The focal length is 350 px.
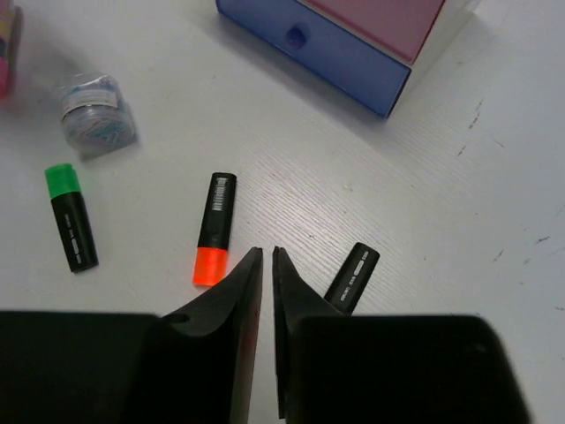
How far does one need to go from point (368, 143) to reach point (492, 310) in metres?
0.19

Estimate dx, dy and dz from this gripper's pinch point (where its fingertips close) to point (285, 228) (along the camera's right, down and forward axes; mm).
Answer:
(9, -6, 172)

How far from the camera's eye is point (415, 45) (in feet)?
0.80

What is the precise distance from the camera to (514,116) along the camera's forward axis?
13.44 inches

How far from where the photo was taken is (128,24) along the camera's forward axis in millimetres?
389

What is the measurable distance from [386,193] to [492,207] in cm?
9.8

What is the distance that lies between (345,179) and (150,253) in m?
0.20

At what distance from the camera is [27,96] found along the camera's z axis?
37.0 centimetres

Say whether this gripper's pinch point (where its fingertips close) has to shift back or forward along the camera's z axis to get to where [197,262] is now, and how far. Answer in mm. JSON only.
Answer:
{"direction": "forward", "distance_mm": 153}

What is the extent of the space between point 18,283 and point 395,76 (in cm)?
38.2

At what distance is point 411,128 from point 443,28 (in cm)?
9.5

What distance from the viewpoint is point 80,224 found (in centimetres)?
31.7

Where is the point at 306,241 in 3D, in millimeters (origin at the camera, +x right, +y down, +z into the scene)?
(22, 22, 317)

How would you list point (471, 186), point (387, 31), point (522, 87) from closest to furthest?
1. point (387, 31)
2. point (471, 186)
3. point (522, 87)

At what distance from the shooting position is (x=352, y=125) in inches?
13.58

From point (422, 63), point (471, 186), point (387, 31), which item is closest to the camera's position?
point (387, 31)

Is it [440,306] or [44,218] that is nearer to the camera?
[440,306]

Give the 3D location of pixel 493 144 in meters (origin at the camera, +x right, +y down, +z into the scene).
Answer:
(0.206, -0.071, 0.334)

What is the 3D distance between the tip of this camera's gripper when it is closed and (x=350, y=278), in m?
0.16

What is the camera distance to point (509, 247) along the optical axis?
0.31m

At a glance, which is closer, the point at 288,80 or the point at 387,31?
the point at 387,31

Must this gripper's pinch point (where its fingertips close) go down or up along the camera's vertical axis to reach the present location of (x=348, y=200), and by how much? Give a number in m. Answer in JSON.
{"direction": "up", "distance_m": 0.033}

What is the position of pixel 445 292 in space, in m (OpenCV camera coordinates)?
(0.142, 0.066, 0.300)

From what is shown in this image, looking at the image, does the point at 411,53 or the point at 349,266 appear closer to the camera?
the point at 411,53

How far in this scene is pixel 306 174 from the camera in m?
0.33

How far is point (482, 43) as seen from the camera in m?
0.36

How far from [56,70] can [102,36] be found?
6.3cm
